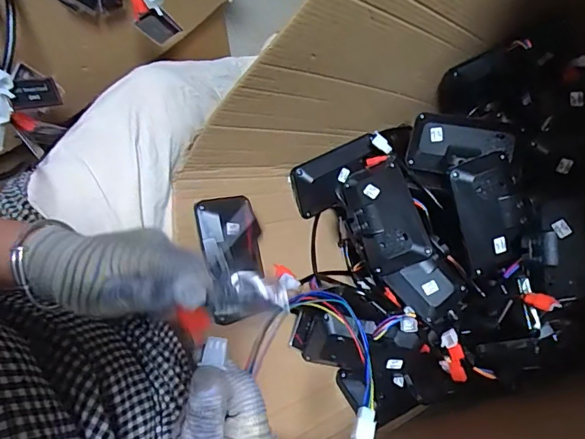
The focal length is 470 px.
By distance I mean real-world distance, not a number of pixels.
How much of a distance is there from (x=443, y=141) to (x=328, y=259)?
0.849ft

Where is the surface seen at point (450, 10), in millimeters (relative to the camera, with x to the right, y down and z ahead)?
(178, -235, 531)

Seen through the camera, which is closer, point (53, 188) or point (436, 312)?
point (53, 188)

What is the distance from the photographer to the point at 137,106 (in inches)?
21.54

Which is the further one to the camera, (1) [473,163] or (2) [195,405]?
(1) [473,163]

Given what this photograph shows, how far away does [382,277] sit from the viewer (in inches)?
27.37

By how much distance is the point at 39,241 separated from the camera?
0.350 m

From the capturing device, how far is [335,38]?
19.57 inches

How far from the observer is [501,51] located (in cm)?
63.1

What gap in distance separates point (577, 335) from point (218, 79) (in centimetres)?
64.0

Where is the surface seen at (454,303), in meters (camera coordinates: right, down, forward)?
(0.236, 0.122, 0.687)

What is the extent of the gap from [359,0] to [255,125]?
0.197 meters

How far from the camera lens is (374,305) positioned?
65.5cm

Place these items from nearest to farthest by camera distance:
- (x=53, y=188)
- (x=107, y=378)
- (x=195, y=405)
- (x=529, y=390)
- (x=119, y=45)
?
1. (x=195, y=405)
2. (x=107, y=378)
3. (x=53, y=188)
4. (x=119, y=45)
5. (x=529, y=390)

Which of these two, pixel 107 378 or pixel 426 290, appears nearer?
pixel 107 378

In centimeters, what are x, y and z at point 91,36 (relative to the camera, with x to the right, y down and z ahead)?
(-23.7, -21.6, 55.6)

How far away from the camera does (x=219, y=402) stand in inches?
11.62

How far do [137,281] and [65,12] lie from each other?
36.2 centimetres

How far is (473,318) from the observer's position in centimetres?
72.2

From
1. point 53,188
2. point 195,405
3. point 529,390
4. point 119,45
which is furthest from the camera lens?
point 529,390

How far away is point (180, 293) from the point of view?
1.019ft

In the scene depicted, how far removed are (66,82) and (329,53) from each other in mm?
339

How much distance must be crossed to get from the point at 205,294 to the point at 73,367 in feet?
0.418
